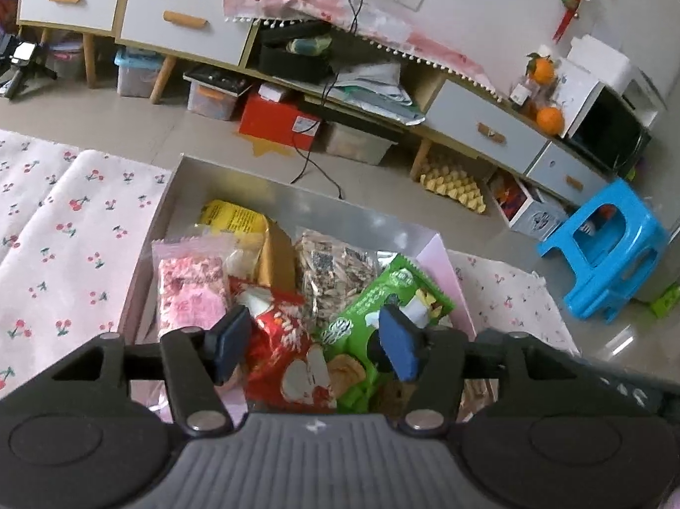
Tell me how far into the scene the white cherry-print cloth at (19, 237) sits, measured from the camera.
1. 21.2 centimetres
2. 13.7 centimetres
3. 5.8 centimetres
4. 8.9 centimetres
1. 21.2 centimetres

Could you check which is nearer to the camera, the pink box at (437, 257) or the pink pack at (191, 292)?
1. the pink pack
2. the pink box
1. the pink pack

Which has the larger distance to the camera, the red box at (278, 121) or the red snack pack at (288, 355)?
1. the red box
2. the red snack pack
1. the red box

